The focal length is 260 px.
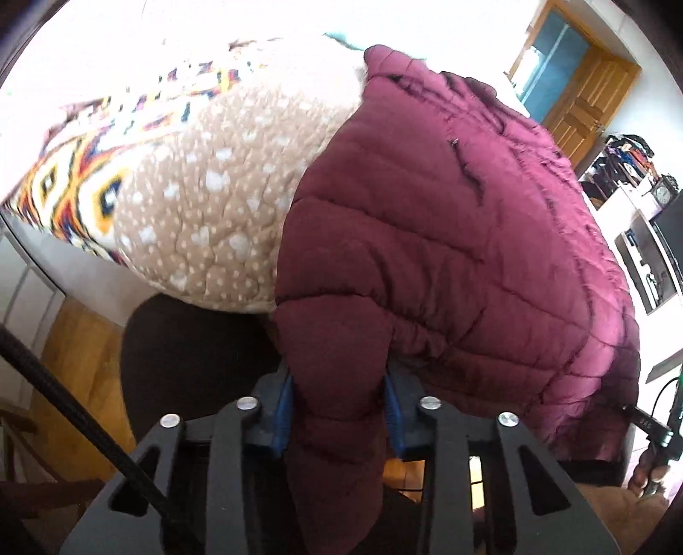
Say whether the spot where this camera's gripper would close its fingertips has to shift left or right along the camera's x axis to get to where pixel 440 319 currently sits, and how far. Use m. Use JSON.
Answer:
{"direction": "right", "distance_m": 0.053}

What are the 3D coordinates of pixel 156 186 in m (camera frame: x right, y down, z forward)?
(-0.127, -0.068, 0.140)

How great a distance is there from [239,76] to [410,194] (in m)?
0.341

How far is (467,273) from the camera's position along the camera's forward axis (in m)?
0.141

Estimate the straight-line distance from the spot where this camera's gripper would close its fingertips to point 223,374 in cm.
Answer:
7.0

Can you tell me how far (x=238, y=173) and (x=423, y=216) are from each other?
0.120 metres

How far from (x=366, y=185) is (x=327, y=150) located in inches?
1.58

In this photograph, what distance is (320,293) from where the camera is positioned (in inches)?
4.41

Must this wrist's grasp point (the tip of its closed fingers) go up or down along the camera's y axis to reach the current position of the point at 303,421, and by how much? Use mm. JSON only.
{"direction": "down", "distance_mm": 20}

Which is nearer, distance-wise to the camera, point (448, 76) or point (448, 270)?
point (448, 270)

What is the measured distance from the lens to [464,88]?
31.8 cm

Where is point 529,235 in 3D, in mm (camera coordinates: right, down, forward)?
(160, -42, 177)

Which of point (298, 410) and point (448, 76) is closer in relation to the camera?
point (298, 410)

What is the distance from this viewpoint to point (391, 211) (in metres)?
0.138

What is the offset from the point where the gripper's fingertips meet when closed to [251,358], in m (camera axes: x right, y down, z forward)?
(-0.054, 0.010, 0.018)

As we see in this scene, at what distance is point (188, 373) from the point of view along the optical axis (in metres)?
0.128

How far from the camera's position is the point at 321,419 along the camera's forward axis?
0.309 feet

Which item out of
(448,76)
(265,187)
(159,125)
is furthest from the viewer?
(448,76)

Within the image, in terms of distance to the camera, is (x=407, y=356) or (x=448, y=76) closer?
(x=407, y=356)

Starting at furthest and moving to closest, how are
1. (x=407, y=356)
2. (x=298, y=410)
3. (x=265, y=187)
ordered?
(x=265, y=187)
(x=407, y=356)
(x=298, y=410)

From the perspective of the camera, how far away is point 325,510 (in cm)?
8.2

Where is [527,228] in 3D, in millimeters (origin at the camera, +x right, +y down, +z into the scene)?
(161, -49, 181)

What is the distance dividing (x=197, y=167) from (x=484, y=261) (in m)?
0.202

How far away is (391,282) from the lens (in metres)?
0.121

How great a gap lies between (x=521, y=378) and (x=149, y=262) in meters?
0.256

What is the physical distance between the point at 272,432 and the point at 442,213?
0.145m

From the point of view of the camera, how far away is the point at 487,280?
14.5 cm
